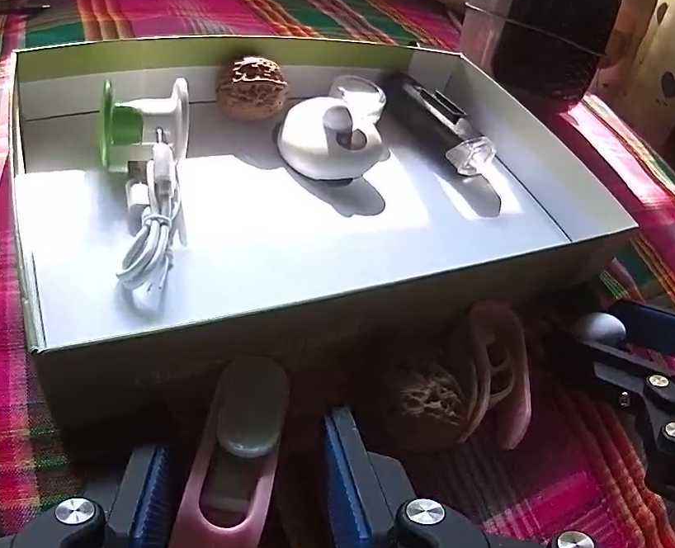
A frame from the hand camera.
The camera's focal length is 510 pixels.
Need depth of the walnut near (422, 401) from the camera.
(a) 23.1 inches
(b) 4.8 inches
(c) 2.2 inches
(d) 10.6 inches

b

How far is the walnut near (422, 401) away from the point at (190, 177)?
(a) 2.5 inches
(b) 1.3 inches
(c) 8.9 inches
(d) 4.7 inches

d

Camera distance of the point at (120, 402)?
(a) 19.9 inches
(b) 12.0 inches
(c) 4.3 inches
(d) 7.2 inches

c

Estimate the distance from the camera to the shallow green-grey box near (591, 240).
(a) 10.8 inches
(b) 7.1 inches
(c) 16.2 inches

b

